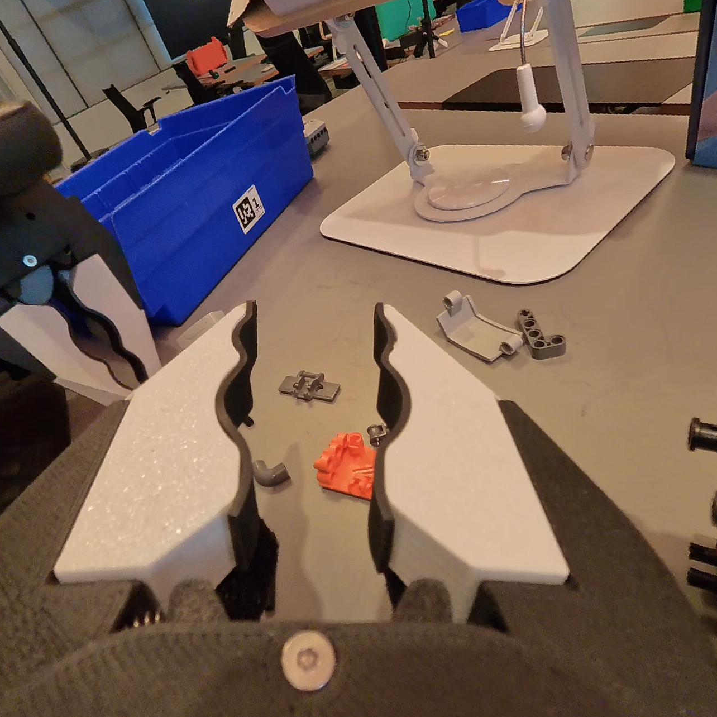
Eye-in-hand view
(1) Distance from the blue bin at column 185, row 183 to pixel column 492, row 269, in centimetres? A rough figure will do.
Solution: Around 23 cm, point to point.
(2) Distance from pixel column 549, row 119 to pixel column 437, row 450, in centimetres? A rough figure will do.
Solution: Around 45 cm, point to point.
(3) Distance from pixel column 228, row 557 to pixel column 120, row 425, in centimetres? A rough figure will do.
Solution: Around 3 cm, point to point.
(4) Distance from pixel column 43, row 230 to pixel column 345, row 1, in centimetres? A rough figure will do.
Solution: Around 22 cm, point to point.
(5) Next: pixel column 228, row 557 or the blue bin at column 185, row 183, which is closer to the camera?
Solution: Pixel column 228, row 557, I think.
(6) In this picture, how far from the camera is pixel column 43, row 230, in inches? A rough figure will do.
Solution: Around 9 in.
